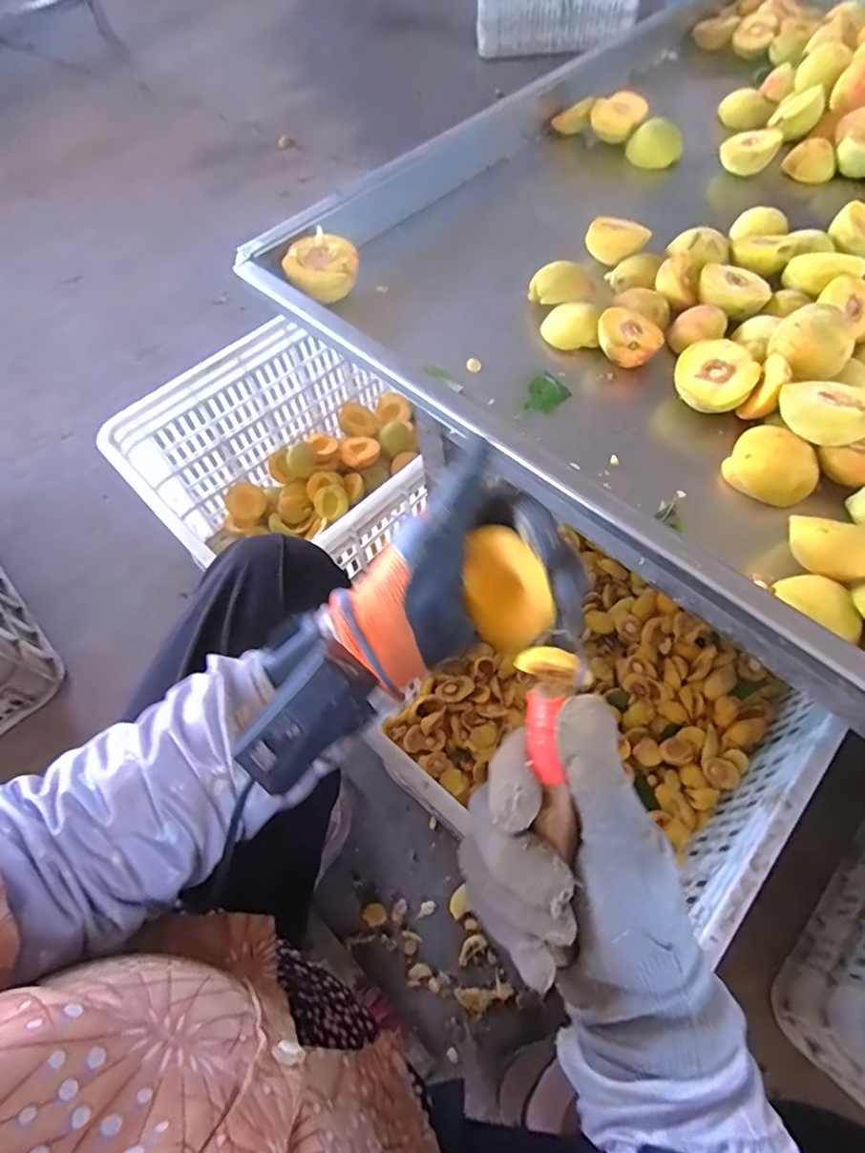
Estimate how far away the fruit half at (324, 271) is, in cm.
57.2
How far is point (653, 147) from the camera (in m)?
0.66
